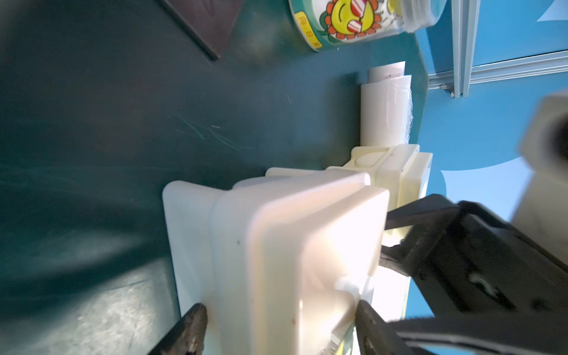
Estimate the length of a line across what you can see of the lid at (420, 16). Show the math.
Physical size ≈ 2.4 cm
Endpoints: (401, 16), (440, 16)
Size in the image = 440 − 401 = 39 px
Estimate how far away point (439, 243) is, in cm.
14.1
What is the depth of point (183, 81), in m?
0.099
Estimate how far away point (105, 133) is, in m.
0.081
